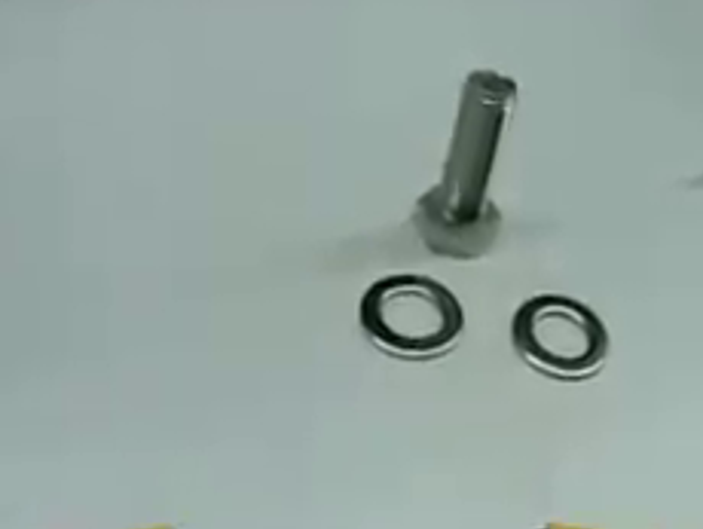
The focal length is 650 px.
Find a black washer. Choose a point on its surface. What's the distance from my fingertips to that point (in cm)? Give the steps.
Where the fingertips would meet: at (335, 502), depth ≈ 12.4 cm
Black washer: at (411, 347), depth ≈ 21.4 cm
Ahead = object depth - fingertip depth = 21.4 - 12.4 = 9.0 cm
Right of the fingertips ≈ 2.4 cm
Down from the fingertips ≈ -1.9 cm
Distance = √(ahead² + right² + down²) = √(9.0² + 2.4² + (-1.9)²) = 9.5 cm
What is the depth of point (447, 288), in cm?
23.5
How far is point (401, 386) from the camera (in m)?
0.203
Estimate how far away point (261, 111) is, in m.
0.306
